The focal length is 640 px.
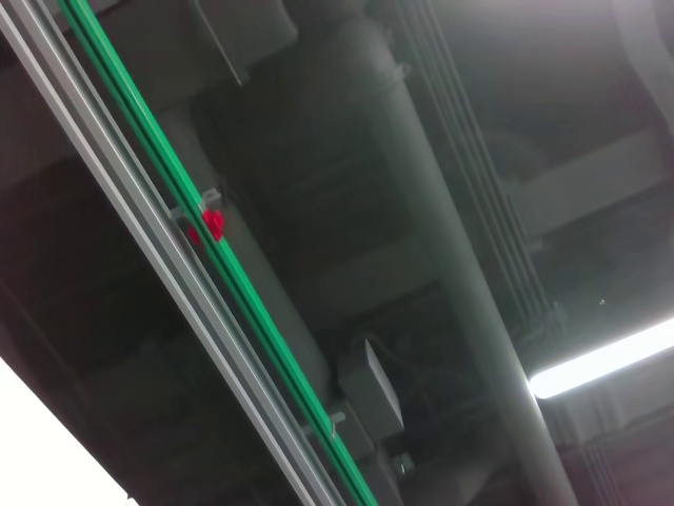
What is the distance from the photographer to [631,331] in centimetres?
273.6

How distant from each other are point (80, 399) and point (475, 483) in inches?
70.26

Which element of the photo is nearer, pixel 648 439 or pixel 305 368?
pixel 305 368

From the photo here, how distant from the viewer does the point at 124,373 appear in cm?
284.2

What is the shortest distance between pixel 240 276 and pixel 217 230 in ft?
0.59

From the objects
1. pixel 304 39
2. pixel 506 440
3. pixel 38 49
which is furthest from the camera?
pixel 506 440

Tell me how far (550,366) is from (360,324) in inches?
32.89

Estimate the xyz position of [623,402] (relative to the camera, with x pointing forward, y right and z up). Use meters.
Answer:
(2.892, 1.311, -0.649)

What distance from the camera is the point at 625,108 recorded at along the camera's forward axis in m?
2.53

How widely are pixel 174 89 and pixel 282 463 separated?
135.7 centimetres

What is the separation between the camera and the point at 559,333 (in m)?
2.80

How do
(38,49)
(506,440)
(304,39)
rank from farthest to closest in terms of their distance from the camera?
(506,440) > (304,39) > (38,49)

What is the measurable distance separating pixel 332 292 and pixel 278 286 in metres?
0.32

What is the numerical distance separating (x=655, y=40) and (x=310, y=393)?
183.8 cm

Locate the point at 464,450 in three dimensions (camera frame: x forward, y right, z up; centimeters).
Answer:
(294.8, 61.6, -88.6)

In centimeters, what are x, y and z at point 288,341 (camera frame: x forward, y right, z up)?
(242.7, -15.9, -31.9)

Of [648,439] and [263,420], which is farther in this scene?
[648,439]

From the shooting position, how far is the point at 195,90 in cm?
215.9

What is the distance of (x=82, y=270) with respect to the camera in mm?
2696

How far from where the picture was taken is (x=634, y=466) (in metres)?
3.14

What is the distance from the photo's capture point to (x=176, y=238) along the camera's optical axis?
212.2 cm

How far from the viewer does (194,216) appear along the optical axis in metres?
2.09
